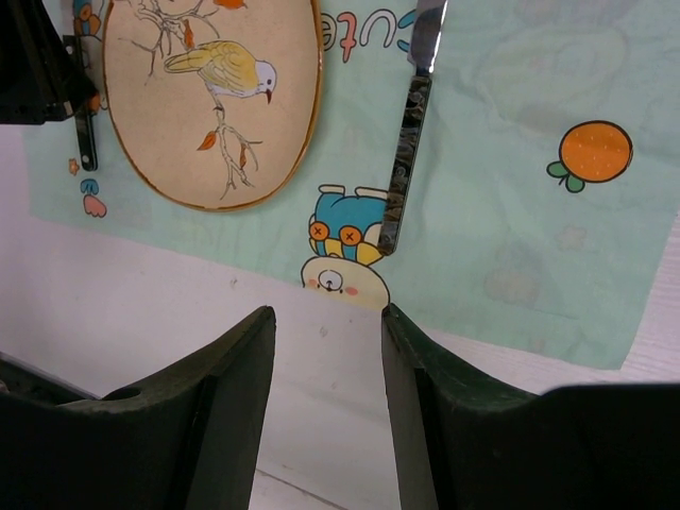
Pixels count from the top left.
<question>So how far away from us is the point at (x=566, y=98) in this picture? Reply in plain English.</question>
<answer>Looks like 22.9 centimetres.</answer>
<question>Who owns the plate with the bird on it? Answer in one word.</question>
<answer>Unknown</answer>
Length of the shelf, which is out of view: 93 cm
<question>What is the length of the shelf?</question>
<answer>93 cm</answer>
<question>in the picture how much farther away the point at (x=295, y=235) is than the knife near (x=409, y=138)
Reply in plain English.</question>
<answer>Close to 5.7 centimetres.</answer>
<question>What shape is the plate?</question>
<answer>The plate is rounded, looking like an oval from this angle.</answer>
<question>Give me the range from the camera to the point at (x=580, y=151). Reply in plain English.</question>
<answer>I'd say 23.1 centimetres.</answer>
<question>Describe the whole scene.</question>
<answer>A plate decorated with a bird on a branch sits on a pale green placemat with cartoon prints, on a light-coloured surface. A knife with a dark handle lies to the right of the plate, and another dark-handled utensil is partly visible on its left. Black gripper fingers show at the bottom of the view.</answer>
